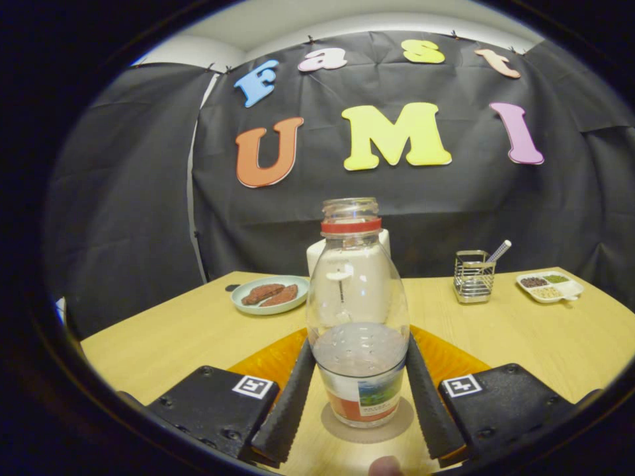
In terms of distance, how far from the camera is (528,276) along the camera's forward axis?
0.314 m

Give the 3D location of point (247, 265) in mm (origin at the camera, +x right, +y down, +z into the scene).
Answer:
(-296, 127, 872)

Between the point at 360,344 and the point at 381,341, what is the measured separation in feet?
0.036

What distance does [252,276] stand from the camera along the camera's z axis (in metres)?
0.727

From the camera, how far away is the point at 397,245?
595 mm

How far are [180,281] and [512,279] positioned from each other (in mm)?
1250

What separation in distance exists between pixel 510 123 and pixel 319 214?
776mm

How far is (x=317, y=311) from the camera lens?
0.342ft

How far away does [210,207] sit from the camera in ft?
3.085

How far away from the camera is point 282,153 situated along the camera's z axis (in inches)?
29.60

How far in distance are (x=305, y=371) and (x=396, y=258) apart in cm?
56.2

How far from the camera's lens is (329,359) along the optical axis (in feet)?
0.317

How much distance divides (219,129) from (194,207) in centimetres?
47.2

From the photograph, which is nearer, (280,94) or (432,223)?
(432,223)

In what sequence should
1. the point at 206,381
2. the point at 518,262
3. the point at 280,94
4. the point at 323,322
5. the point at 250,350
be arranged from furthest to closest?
1. the point at 280,94
2. the point at 518,262
3. the point at 250,350
4. the point at 323,322
5. the point at 206,381

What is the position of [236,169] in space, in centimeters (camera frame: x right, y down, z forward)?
(-36.3, -33.7, 85.7)

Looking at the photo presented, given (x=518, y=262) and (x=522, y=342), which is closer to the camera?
(x=522, y=342)

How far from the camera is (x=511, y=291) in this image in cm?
30.1

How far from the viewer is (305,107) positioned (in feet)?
2.328

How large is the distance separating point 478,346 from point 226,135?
4.013 ft

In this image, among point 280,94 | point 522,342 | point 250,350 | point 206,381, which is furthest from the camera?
point 280,94

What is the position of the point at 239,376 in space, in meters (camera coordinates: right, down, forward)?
(-0.038, 0.067, 0.071)
